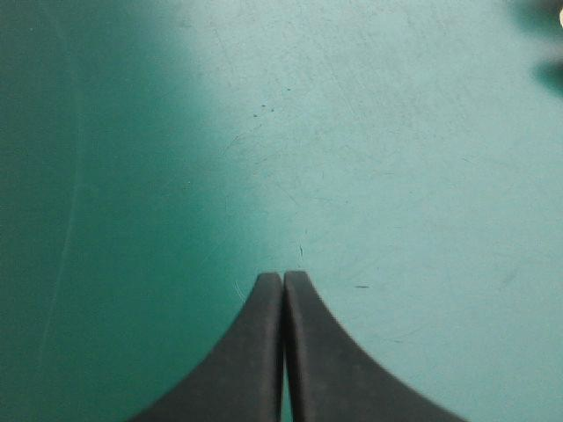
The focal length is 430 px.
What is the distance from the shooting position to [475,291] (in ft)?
0.995

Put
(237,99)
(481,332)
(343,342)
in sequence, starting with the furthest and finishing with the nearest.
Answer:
(237,99) → (481,332) → (343,342)

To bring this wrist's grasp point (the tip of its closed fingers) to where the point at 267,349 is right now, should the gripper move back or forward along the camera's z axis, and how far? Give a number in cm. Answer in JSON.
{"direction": "back", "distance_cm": 4.1}

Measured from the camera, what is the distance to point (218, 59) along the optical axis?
430 millimetres

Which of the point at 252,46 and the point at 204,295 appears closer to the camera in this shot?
the point at 204,295

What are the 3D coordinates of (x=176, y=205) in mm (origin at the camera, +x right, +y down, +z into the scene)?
(-83, 13, 356)

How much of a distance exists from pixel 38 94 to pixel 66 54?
2.12 inches

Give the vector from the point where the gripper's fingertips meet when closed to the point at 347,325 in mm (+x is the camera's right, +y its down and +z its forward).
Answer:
(45, 62, 178)

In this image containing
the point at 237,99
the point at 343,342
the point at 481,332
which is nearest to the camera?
the point at 343,342

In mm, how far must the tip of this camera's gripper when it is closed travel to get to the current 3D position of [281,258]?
207

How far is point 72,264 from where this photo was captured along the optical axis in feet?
1.098

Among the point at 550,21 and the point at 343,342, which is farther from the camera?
the point at 550,21

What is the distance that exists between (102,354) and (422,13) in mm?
415

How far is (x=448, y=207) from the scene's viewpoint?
0.336 metres

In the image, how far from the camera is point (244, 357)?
0.076 m

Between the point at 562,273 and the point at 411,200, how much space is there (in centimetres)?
11.1

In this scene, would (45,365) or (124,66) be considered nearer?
(45,365)

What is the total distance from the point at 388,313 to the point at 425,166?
0.126 m

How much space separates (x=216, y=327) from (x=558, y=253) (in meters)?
0.246

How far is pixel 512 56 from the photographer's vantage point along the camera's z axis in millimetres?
402

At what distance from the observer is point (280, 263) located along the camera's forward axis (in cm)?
32.5

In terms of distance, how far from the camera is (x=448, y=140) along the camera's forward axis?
0.366 m

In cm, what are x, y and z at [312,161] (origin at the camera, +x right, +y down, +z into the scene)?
(2.9, -2.4, 36.6)

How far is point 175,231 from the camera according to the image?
13.53 inches

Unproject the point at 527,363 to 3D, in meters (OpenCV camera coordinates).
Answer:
(0.158, 0.111, 0.279)

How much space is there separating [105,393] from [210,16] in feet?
1.188

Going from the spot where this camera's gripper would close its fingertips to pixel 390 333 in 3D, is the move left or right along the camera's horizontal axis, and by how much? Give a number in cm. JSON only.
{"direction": "right", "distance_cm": 7.3}
